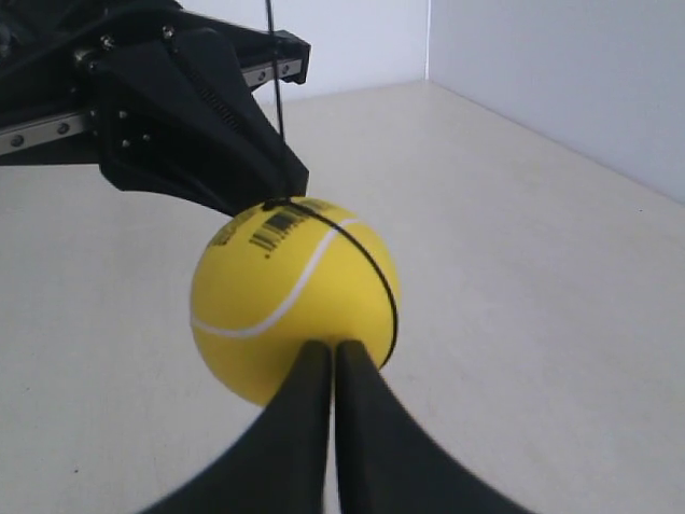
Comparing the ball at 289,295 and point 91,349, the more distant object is point 91,349.
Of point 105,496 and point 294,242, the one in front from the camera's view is point 294,242.
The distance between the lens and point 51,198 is 23.0in.
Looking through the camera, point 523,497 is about 10.2in away.
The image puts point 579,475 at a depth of 10.5in.
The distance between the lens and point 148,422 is 12.1in.
